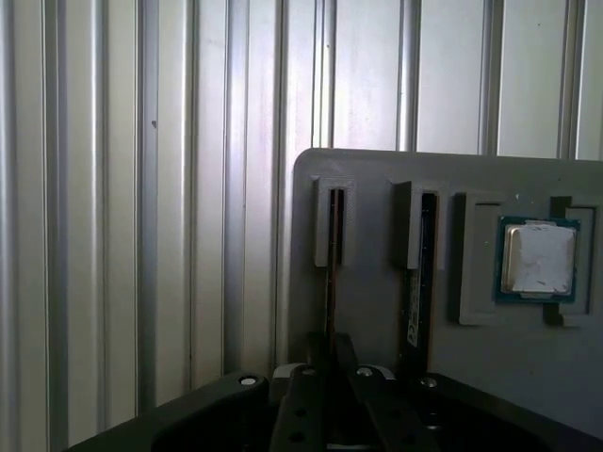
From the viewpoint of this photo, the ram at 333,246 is 15.6 centimetres away.
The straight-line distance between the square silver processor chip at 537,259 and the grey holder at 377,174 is 7.7 centimetres.
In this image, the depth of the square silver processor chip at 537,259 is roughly 15.7 centimetres.
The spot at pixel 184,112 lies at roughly 16.6 centimetres from the camera.
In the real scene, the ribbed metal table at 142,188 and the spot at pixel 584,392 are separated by 22.6 centimetres, point to point.
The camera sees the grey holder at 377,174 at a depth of 16.2 centimetres.
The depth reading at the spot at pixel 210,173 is 16.7 centimetres.
